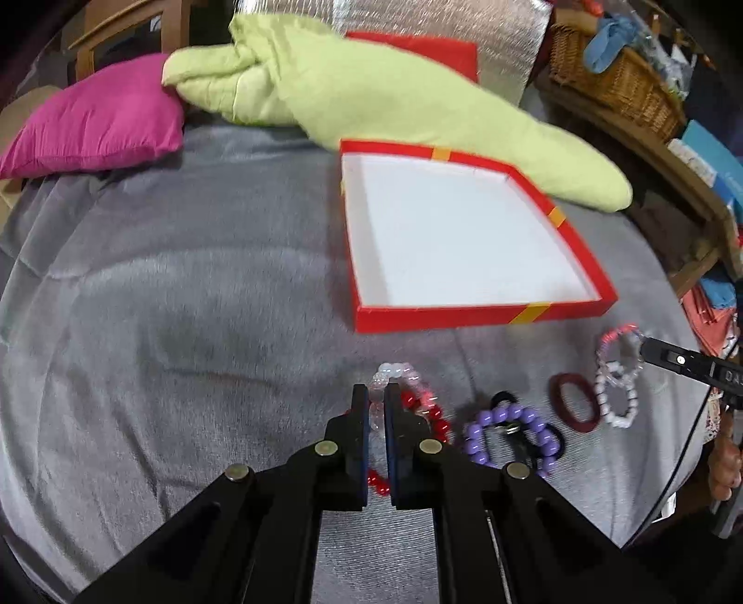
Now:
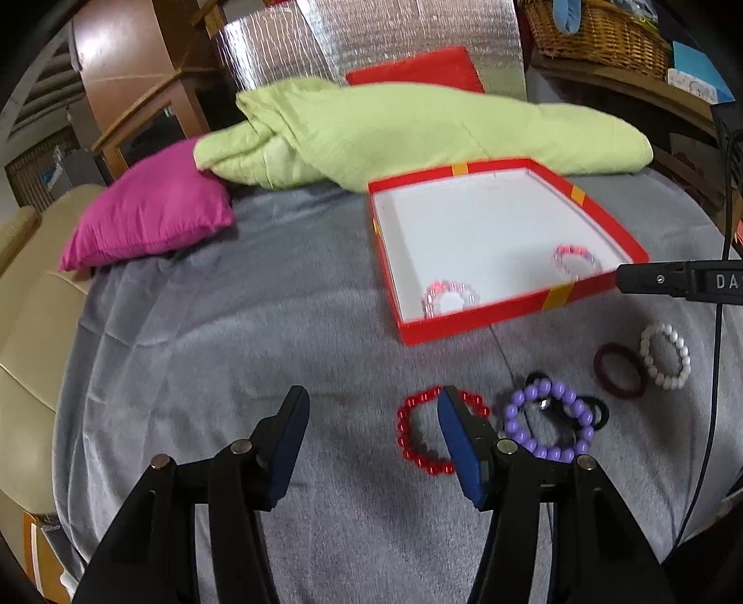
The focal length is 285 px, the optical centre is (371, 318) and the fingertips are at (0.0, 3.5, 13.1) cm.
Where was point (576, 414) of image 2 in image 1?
[541, 443]
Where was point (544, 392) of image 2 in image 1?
[513, 416]
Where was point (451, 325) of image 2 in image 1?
[414, 321]
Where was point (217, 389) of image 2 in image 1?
[122, 347]
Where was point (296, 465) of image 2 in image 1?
[215, 466]
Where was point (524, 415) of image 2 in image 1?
[483, 435]
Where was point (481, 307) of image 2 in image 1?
[449, 308]
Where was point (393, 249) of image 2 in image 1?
[354, 216]
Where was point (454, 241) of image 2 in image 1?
[424, 226]
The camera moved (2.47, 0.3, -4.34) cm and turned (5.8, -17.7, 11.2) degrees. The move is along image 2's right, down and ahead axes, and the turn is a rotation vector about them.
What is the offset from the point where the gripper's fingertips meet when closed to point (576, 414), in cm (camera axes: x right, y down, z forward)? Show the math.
In image 1: (541, 443)
Lens distortion: significant, but it mostly cancels in the depth
Without the rotation = (541, 443) rotated by (-5.8, 17.7, -11.2) degrees = (747, 467)
Parallax in x = 747 - 576 = 171 px
Pixels from centre = 747 - 371 = 376 px
Depth = (focal length * move right - pixels from centre * move ahead) / parallax = (285 * 2.47 - 376 * (-4.34)) / 171 = (703.95 - (-1631.84)) / 171 = 2335.79 / 171 = 13.7 cm
Right of the camera ~ 12.9 cm
Down from the camera ~ 6.0 cm
Offset = (right, down, depth) - fingertips = (12.9, 6.0, 13.7) - (0.0, 3.5, 13.1) = (12.9, 2.5, 0.6) cm
Would the fingertips close on that exact spot? no
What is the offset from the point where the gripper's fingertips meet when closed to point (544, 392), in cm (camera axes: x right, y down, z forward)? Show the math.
In image 1: (513, 416)
Lens distortion: significant, but it mostly cancels in the depth
Without the rotation = (513, 416) rotated by (-5.8, 17.7, -11.2) degrees = (686, 431)
Parallax in x = 686 - 544 = 142 px
Pixels from centre = 686 - 371 = 315 px
Depth = (focal length * move right - pixels from centre * move ahead) / parallax = (285 * 2.47 - 315 * (-4.34)) / 142 = (703.95 - (-1367.1)) / 142 = 2071.05 / 142 = 14.6 cm
Right of the camera ~ 10.5 cm
Down from the camera ~ 4.5 cm
Offset = (right, down, depth) - fingertips = (10.5, 4.5, 14.6) - (0.0, 3.5, 13.1) = (10.5, 1.0, 1.5) cm
Would the fingertips close on that exact spot? no
